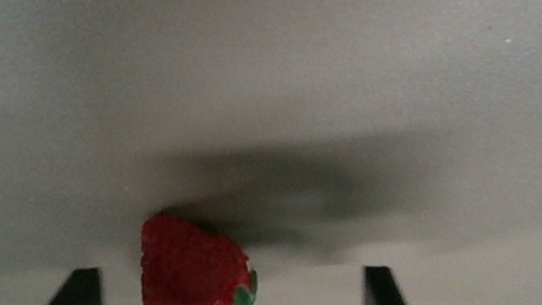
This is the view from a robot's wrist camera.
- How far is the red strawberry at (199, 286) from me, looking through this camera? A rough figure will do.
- Estimated at 15 cm.
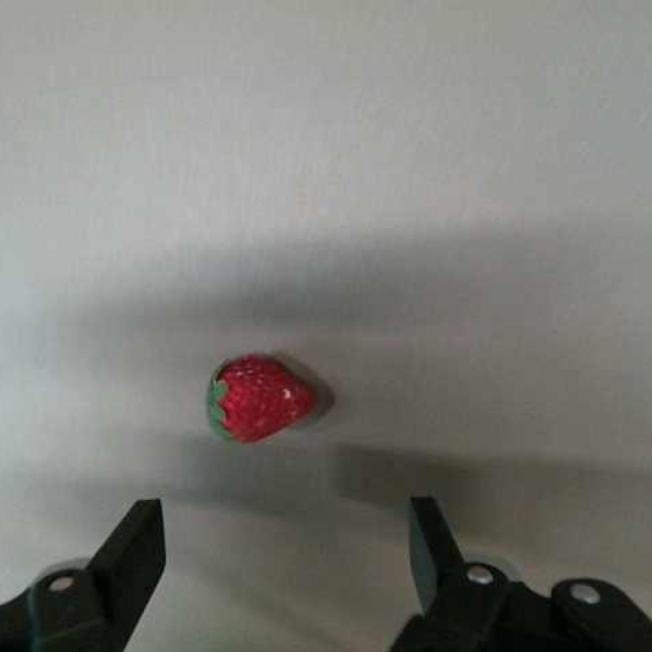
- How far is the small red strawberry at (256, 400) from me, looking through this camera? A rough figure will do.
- Estimated at 19 cm.
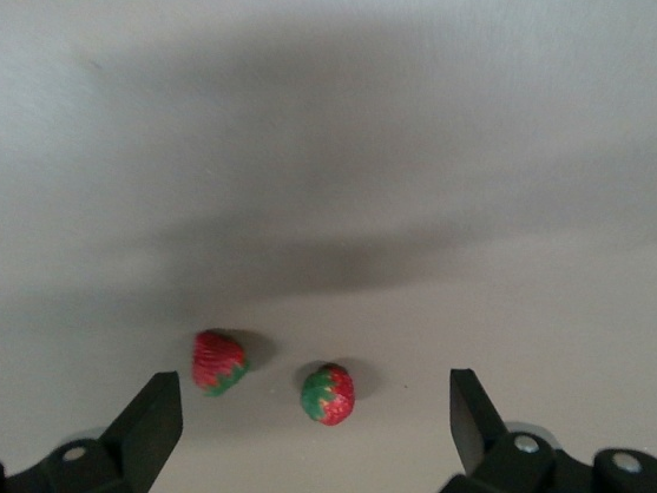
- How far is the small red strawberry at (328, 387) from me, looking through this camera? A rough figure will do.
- Estimated at 27 cm.
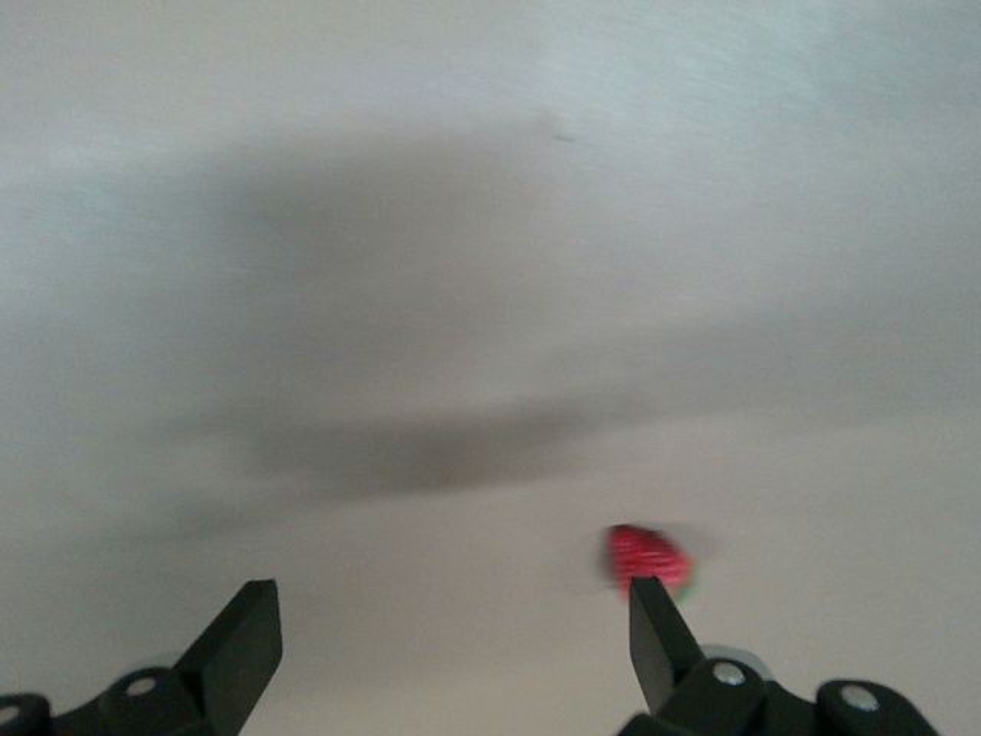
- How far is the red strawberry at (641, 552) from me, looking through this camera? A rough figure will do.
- Estimated at 25 cm.
